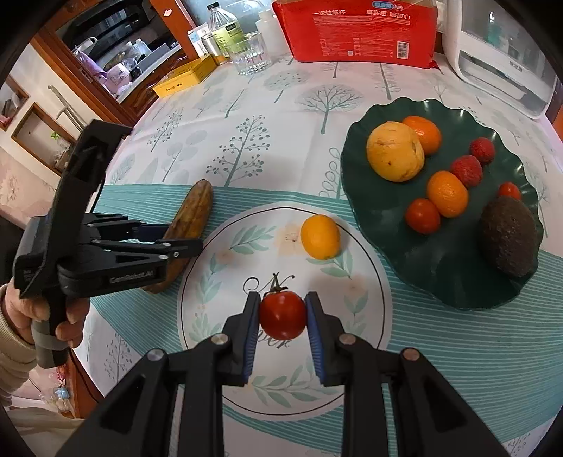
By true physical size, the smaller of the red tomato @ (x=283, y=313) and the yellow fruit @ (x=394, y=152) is the red tomato.
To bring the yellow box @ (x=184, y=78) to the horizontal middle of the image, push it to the right.
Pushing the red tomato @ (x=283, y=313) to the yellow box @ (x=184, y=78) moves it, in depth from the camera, farther
